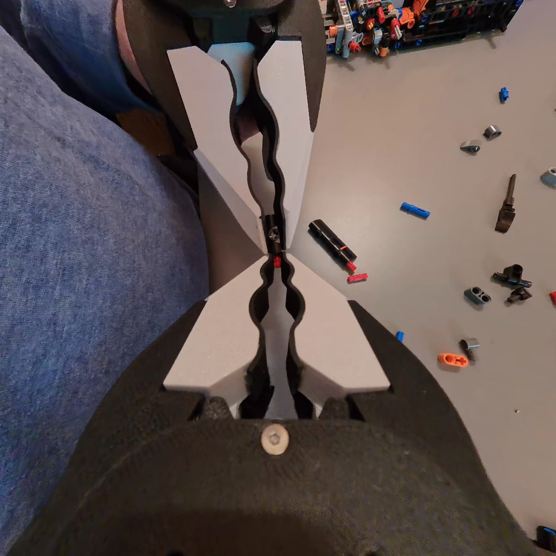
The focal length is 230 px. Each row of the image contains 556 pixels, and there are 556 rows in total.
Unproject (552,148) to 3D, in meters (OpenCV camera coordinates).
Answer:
(0.250, -0.118, 0.213)

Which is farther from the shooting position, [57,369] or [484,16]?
[484,16]

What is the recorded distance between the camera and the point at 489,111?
0.760ft

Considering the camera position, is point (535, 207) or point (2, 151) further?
point (535, 207)

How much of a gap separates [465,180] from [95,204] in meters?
0.282

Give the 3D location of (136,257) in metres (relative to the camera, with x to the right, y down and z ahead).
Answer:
(-0.080, -0.012, 0.132)

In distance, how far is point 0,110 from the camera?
0.293ft

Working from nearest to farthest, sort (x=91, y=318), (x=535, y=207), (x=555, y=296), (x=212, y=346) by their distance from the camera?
(x=212, y=346)
(x=91, y=318)
(x=555, y=296)
(x=535, y=207)

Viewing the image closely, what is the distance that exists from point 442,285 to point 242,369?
0.184 meters

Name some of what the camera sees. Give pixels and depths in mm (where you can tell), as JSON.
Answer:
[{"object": "red pin", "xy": [276, 261]}, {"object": "blue pin", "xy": [415, 209], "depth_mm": 202}, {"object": "partly built model", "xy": [421, 24], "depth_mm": 253}, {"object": "small black connector", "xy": [273, 233], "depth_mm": 140}]

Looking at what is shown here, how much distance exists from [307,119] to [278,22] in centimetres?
4.4

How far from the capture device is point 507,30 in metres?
0.263

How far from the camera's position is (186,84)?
0.108 metres

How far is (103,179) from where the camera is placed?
0.122 metres

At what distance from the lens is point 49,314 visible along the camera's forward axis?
3.68 inches

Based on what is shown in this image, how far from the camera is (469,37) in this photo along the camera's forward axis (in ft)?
0.870

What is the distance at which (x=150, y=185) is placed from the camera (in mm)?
158

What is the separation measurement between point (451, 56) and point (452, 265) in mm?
252
